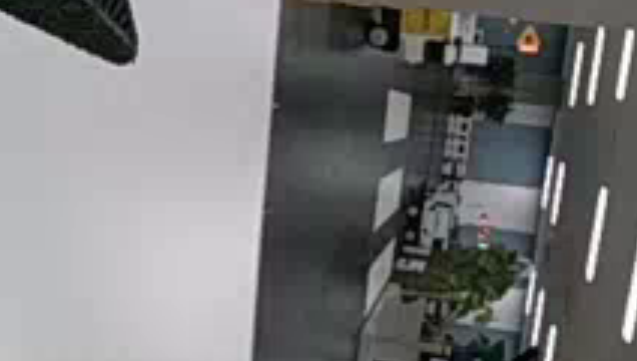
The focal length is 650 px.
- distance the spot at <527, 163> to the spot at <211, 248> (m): 11.2
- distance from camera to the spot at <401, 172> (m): 8.4
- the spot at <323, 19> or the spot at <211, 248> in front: spot at <211, 248>
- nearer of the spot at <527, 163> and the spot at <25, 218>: spot at <25, 218>
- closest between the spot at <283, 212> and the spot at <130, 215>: spot at <130, 215>
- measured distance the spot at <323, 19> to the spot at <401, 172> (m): 4.5
